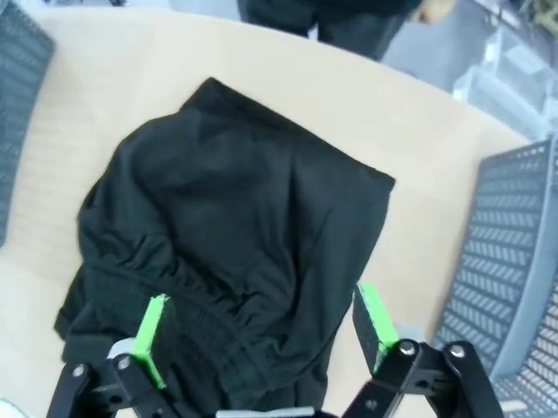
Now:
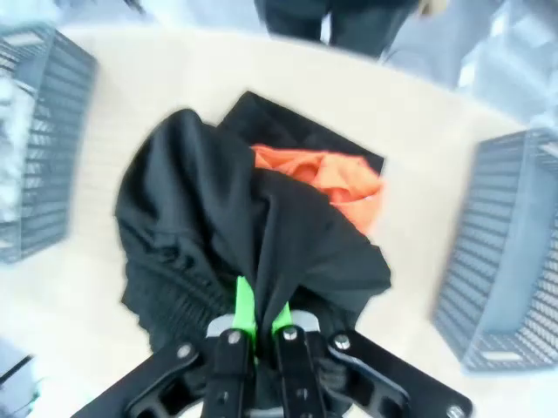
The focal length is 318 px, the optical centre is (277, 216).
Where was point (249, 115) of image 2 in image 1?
[210, 105]
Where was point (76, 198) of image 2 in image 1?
[16, 198]
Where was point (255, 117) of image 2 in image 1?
[217, 109]
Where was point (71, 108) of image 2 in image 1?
[22, 94]
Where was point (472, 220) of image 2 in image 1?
[475, 248]
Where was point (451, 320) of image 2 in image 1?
hidden
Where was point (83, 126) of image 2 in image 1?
[31, 116]
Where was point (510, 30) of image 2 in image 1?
[503, 56]
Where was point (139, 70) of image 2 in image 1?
[95, 55]
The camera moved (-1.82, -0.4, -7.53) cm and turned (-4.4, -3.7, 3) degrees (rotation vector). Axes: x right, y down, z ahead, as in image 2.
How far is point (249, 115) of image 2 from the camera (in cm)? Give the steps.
Match in image 1: (210, 105)
Lens distortion: too large to triangulate
Depth ≈ 34.1 cm
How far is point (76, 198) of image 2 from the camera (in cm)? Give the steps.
Match in image 1: (16, 198)
Lens distortion: too large to triangulate
Depth ≈ 39.6 cm
